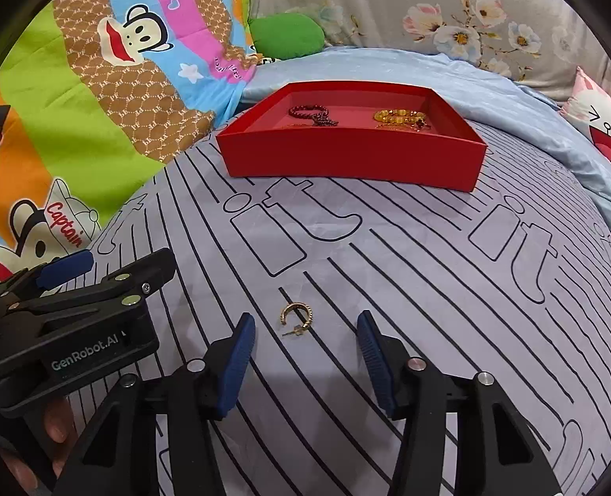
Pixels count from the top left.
The camera is separated from the red box near [353, 159] by 0.192 metres.
Of the spot at [121, 357] and the striped grey sheet near [424, 308], the one sitting further away is the striped grey sheet near [424, 308].
The distance between the camera and the spot at [385, 156] comes out to 0.181 metres.
From the viewpoint of this photo, the spot at [283, 177] is 0.226 metres away.
Between the spot at [218, 249] and the spot at [386, 94], the one that lies farther from the camera is the spot at [386, 94].
For the spot at [355, 238] versus the spot at [274, 439], the deeper object is the spot at [355, 238].
